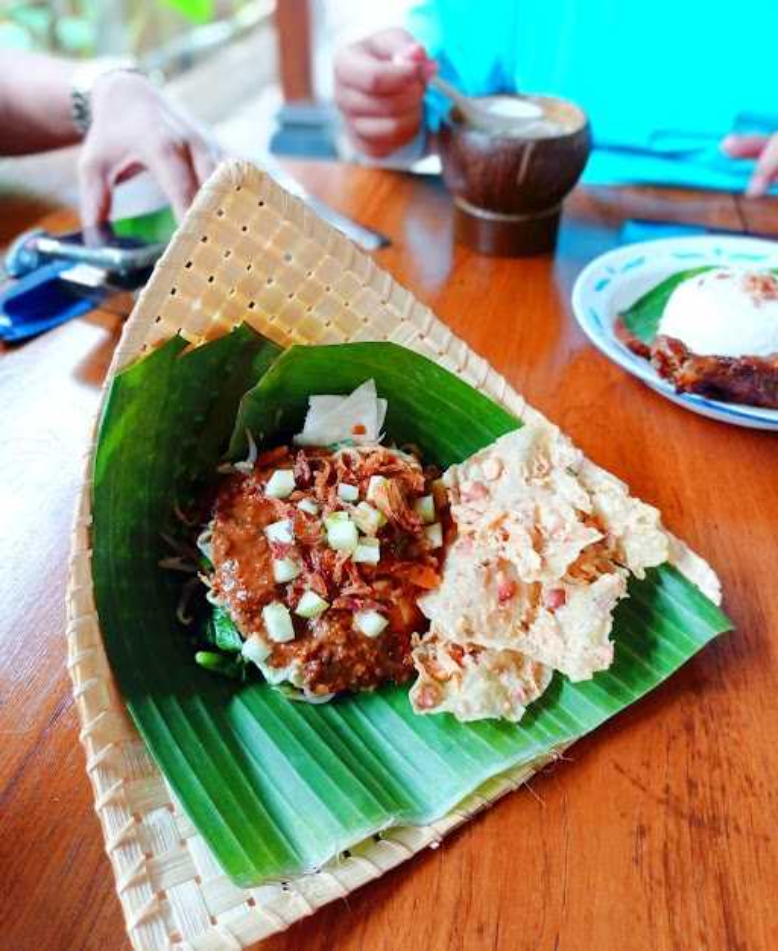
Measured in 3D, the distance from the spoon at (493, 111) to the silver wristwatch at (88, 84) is 29.8 centimetres.
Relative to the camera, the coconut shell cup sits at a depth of 68.3 centimetres.
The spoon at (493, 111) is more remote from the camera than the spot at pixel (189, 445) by 20.6 centimetres.
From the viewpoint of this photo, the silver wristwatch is 77.1 centimetres away.
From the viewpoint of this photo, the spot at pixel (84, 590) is 45.0 centimetres away.
